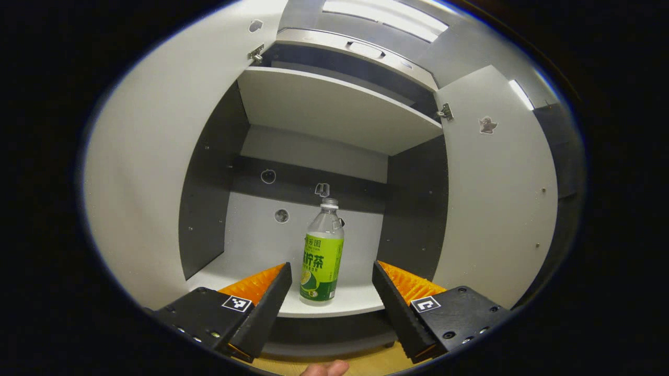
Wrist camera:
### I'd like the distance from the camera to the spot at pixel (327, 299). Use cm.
I'd say 21.9cm.

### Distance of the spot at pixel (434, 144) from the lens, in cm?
Its depth is about 35.8cm.

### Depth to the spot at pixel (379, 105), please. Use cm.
About 28.8cm from the camera.

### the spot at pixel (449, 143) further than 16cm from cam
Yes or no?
yes

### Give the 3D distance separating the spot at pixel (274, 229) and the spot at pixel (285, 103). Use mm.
Roughly 353mm in a straight line.

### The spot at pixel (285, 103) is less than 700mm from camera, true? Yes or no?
yes

